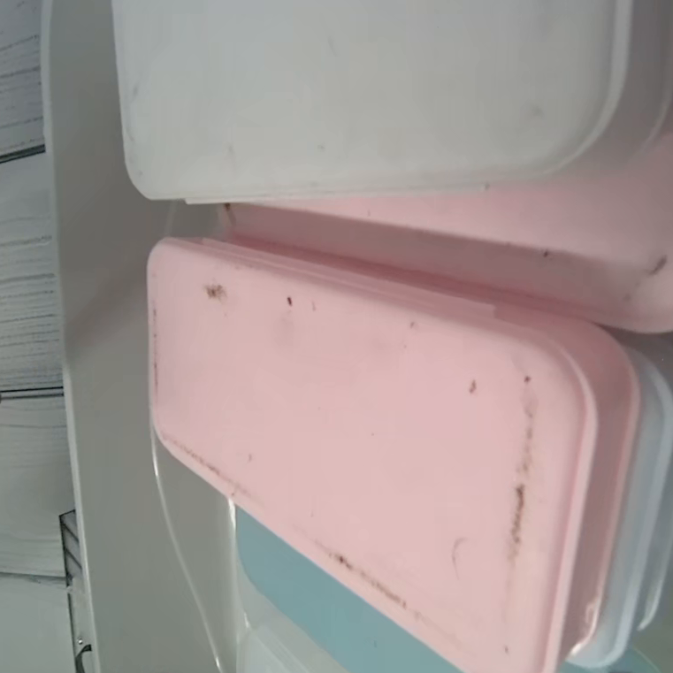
Prompt: Where along the depth axis is the case at column 385, row 451, counting from the camera in centimeters? A rough figure will do.
Response: ~17 centimeters

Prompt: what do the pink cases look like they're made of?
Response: Smooth, opaque plastic

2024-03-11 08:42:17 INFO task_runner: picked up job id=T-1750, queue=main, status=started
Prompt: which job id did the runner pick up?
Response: T-1750

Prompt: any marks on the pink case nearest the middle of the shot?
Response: Yes, it has dark brownish specks and smudges, mostly along its edges.

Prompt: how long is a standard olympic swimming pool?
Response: 50 metres

Prompt: How wide do my fingers need to spread to hold the case at column 385, row 451 in centimeters? A rough figure will do.
Response: ~9 centimeters

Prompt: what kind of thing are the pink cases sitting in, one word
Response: Bin

